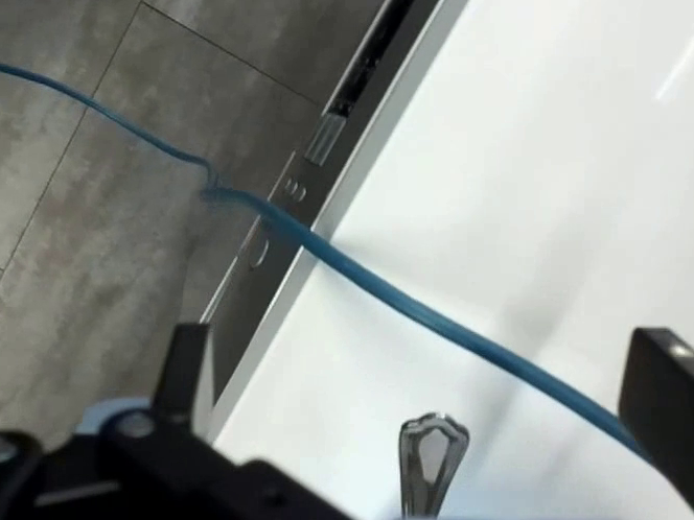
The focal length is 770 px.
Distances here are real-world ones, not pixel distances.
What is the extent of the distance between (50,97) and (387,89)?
88.6 cm

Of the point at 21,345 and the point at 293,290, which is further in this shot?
the point at 21,345

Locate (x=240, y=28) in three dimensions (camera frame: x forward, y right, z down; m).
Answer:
(1.147, -0.160, -0.346)

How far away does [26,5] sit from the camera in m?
1.083

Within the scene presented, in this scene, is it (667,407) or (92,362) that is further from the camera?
(92,362)

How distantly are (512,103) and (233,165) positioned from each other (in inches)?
34.17

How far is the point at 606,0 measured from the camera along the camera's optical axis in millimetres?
351

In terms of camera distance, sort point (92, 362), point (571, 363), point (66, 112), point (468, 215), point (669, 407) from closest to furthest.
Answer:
point (669, 407), point (468, 215), point (571, 363), point (66, 112), point (92, 362)

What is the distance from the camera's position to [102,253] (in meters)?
1.173

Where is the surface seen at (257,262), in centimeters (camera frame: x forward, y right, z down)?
(43.4, -5.1, 0.1)

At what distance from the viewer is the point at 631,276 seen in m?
0.378

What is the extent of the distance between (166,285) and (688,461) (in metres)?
1.118

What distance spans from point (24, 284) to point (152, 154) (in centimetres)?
28.7

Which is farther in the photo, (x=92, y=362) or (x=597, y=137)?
(x=92, y=362)

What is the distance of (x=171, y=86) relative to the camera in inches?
45.01

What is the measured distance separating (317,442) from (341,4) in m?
0.932

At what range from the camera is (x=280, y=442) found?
362 mm

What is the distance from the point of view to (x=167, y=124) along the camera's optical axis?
1.153 metres

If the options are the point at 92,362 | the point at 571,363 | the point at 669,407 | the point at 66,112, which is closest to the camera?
the point at 669,407

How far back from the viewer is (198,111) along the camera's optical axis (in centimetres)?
115.6

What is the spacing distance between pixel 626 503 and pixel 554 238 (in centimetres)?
14.5

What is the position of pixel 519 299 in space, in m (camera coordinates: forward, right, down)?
(0.370, 0.080, 0.019)

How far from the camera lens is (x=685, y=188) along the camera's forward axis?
37.5 centimetres
